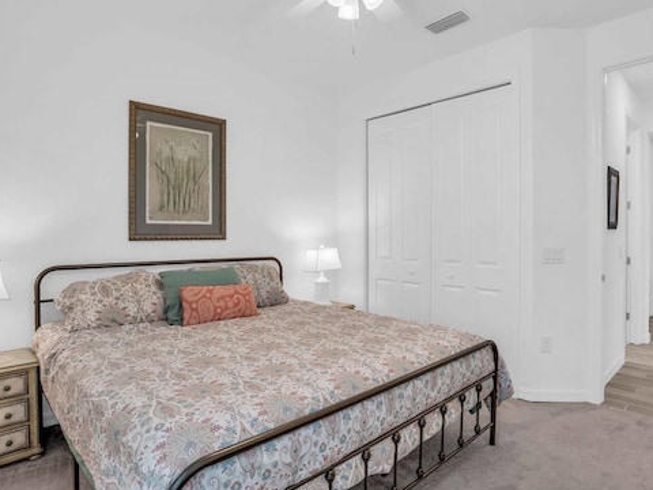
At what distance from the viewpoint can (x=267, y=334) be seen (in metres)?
2.46

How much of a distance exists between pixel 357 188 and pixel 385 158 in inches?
18.8

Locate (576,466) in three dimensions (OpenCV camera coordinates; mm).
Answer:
(1375, 1216, 2301)

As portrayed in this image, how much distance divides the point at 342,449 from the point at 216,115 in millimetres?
3025

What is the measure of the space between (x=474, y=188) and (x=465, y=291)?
35.3 inches

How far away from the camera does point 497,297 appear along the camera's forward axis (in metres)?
3.45

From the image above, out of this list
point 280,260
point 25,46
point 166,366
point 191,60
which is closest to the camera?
point 166,366

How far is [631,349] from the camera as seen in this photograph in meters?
4.58

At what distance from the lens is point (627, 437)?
8.62 feet

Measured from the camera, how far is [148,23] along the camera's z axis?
3.09 meters

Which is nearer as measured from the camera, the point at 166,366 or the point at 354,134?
the point at 166,366

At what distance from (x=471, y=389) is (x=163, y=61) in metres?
3.23

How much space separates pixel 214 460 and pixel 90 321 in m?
1.76

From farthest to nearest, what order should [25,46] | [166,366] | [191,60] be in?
[191,60], [25,46], [166,366]

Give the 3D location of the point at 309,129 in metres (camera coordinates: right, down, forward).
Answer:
(-0.18, -1.23, 4.48)

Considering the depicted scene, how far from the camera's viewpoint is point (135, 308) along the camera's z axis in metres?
2.74

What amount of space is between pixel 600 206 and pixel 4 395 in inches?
160

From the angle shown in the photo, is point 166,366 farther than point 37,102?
No

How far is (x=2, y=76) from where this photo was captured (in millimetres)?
2654

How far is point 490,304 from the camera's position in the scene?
3.50 metres

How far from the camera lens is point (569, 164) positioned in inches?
125

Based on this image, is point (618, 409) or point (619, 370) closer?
point (618, 409)

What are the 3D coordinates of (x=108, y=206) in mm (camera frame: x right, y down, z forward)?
(-1602, -285, 3100)
